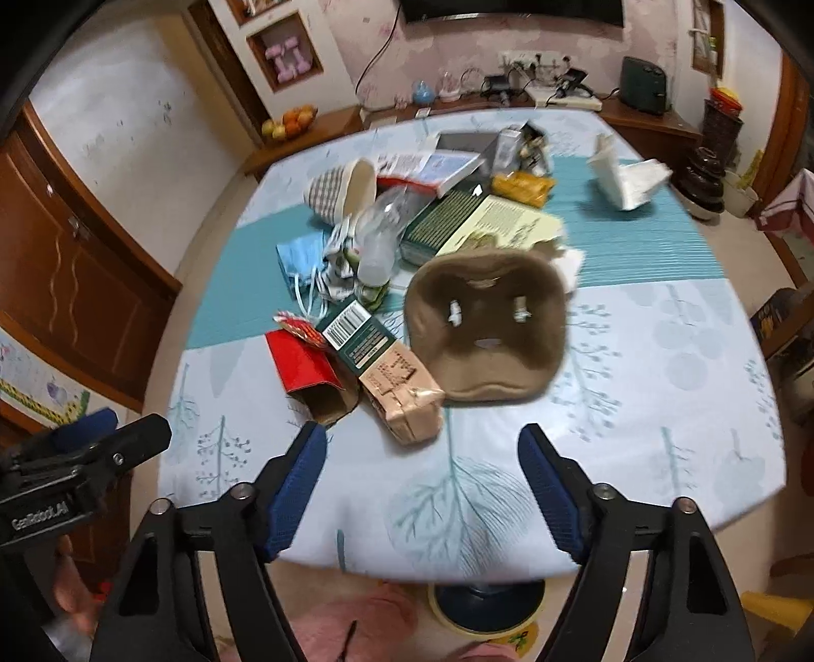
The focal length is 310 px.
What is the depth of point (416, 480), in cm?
20.4
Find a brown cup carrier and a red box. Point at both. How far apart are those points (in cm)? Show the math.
Brown cup carrier: pixel (486, 325), depth ≈ 21.8 cm
Red box: pixel (305, 369), depth ≈ 21.9 cm
Difference across the image ≈ 13.4 cm
Depth difference = 21.9 − 21.8 = 0.1 cm
Distance = √(difference across the image² + depth difference²) = √(13.4² + 0.1²) = 13.4 cm
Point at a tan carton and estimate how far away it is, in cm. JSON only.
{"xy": [407, 395], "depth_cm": 18.8}
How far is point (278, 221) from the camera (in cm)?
39.5
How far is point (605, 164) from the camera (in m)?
0.225
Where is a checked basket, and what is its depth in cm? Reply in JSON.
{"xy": [337, 191], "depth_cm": 30.3}
